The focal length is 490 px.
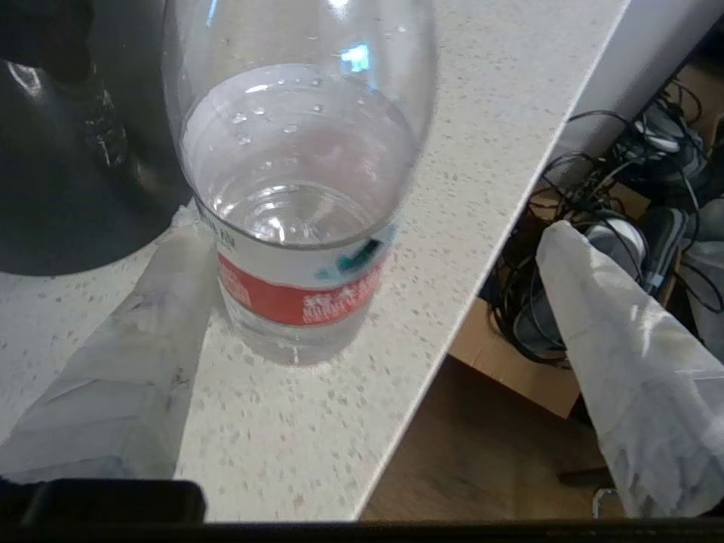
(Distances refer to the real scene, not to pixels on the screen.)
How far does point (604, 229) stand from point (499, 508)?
0.536 m

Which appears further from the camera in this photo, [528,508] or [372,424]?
[528,508]

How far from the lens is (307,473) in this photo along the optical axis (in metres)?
0.189

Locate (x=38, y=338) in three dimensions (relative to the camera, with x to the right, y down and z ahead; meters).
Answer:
(-0.135, 0.028, 0.193)

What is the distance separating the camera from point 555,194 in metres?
0.878

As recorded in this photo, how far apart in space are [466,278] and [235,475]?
0.136m

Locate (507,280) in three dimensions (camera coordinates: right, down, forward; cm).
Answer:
(24.7, 1.5, 84.1)

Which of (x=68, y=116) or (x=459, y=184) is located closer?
(x=68, y=116)

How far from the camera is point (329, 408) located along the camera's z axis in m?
0.202

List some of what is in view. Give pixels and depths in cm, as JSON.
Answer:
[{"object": "kettle", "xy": [5, 151], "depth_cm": 15.3}]

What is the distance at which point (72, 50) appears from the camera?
0.480 feet

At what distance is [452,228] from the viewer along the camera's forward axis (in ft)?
0.820

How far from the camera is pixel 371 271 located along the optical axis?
13.4 cm

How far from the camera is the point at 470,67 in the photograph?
303 millimetres

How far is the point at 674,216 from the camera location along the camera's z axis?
814mm

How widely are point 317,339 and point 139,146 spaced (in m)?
0.110

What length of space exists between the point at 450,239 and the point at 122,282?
15.7cm

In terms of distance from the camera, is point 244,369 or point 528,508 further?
point 528,508
